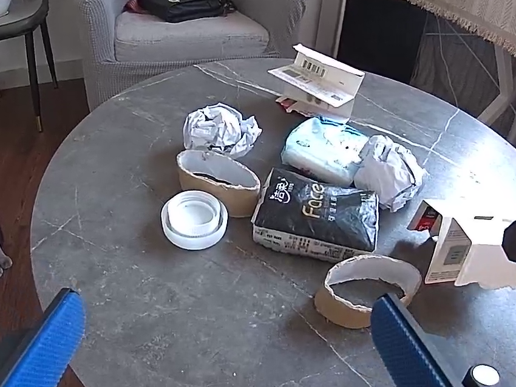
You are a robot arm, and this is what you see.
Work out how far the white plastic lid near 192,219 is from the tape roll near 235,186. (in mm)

47 millimetres.

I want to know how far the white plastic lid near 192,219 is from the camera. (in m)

0.222 metres.

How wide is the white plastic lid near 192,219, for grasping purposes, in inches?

1.6 inches.

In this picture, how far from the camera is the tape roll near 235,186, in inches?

10.1 inches.

